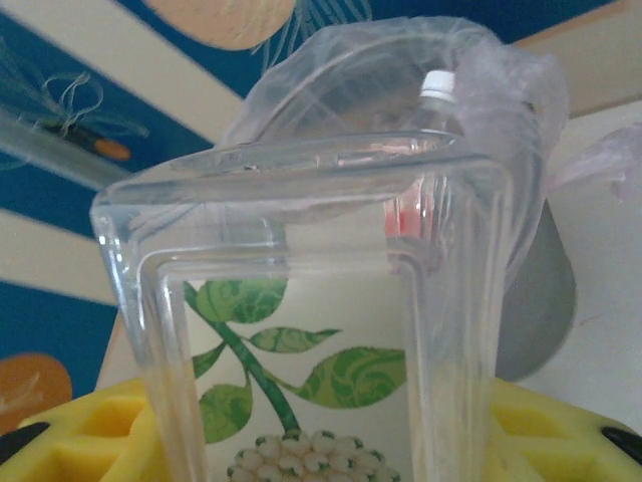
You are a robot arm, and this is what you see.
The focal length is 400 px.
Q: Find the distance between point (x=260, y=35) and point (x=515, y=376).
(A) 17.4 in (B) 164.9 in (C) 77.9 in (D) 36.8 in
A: A
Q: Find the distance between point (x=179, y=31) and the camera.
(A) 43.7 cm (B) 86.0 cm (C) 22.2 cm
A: A
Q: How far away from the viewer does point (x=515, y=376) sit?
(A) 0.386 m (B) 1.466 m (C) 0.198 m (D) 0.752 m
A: A
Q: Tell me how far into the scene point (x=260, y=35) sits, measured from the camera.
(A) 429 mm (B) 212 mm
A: A
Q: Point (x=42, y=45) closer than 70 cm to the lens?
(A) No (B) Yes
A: B
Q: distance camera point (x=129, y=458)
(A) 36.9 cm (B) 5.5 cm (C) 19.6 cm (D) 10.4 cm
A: B
